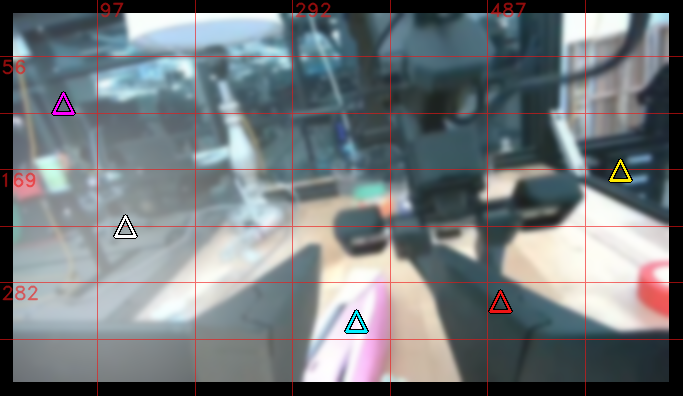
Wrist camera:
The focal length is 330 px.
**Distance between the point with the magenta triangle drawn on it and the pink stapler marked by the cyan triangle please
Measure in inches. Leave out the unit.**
170.1

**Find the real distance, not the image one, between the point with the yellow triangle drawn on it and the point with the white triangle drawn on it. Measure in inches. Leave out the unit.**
161.1

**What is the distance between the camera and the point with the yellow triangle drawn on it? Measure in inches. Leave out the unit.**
27.5

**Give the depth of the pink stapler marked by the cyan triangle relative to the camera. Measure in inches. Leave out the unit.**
12.4

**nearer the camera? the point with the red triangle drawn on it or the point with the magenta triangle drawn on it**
point with the red triangle drawn on it

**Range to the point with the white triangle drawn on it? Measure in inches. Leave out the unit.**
139.2

